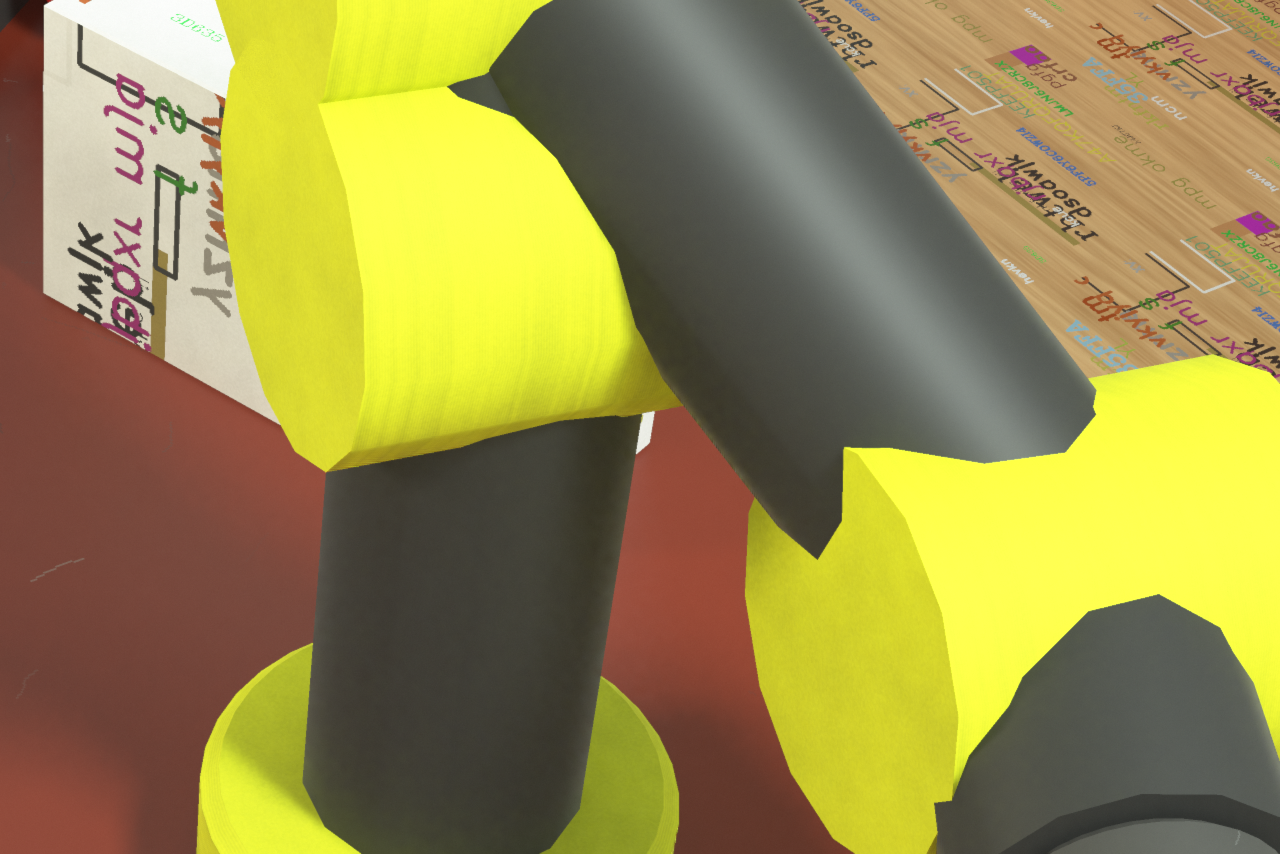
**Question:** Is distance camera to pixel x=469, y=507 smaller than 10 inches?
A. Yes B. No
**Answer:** B. No

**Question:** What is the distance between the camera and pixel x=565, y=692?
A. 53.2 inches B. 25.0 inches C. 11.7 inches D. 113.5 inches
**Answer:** B. 25.0 inches

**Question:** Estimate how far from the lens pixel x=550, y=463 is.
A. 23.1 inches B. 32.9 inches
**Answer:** A. 23.1 inches

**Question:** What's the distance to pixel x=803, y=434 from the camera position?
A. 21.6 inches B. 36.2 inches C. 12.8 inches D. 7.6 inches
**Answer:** A. 21.6 inches

